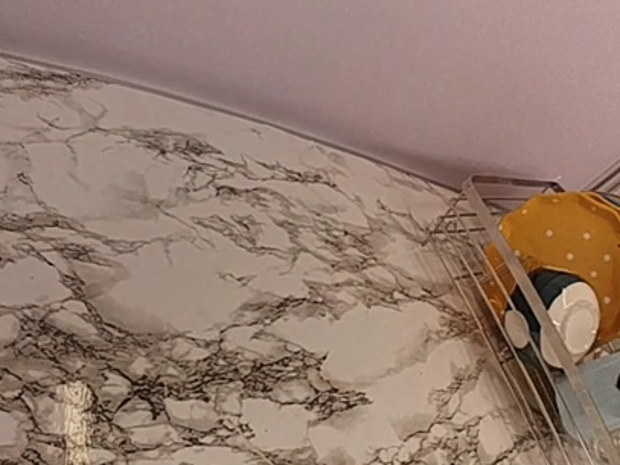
What's the distance from my viewpoint to the spot at pixel (115, 3)? Answer: ~436mm
What's the distance from my viewpoint to the spot at pixel (148, 90)? Answer: ~517mm
What's the distance from my viewpoint to the spot at pixel (134, 8)? Answer: ~446mm
What's the distance from my viewpoint to the spot at pixel (270, 22)? Answer: ~493mm
What's the distance from my viewpoint to the spot at pixel (198, 55)? Answer: ~510mm
What's the distance from my viewpoint to the spot at pixel (276, 391)? Answer: ~379mm
At what distance from the camera does the spot at pixel (49, 234) appear? Answer: ~348mm
